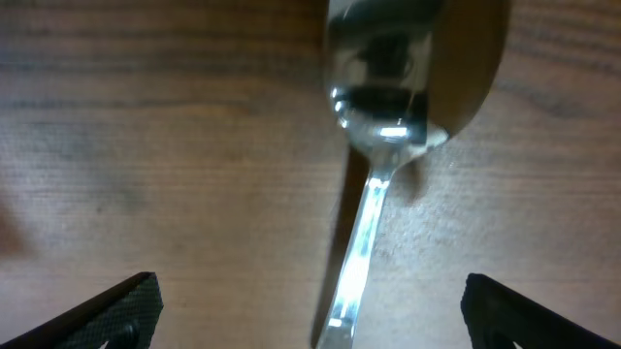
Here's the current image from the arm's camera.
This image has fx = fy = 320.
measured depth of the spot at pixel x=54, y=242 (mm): 118
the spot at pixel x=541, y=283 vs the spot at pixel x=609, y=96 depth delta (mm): 44
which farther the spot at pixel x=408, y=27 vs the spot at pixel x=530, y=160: spot at pixel x=530, y=160
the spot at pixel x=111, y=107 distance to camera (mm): 90
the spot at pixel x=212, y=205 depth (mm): 110
